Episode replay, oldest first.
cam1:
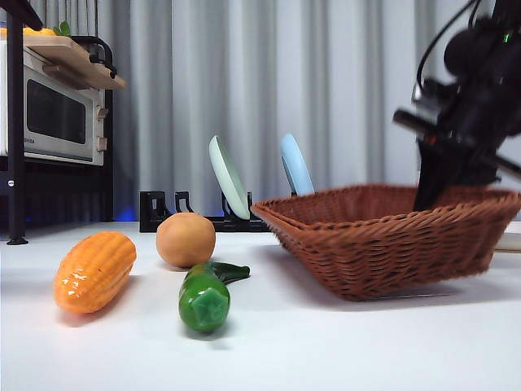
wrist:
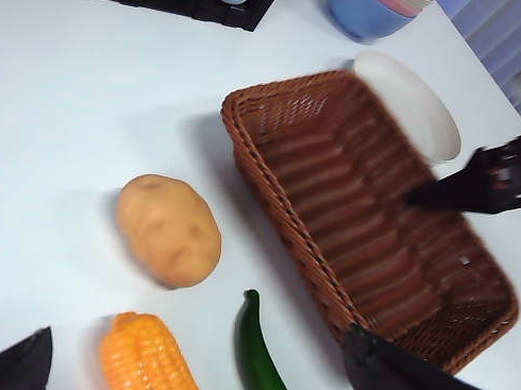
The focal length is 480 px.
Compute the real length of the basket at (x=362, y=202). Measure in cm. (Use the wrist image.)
29 centimeters
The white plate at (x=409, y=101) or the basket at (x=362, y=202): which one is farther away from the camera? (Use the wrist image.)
the white plate
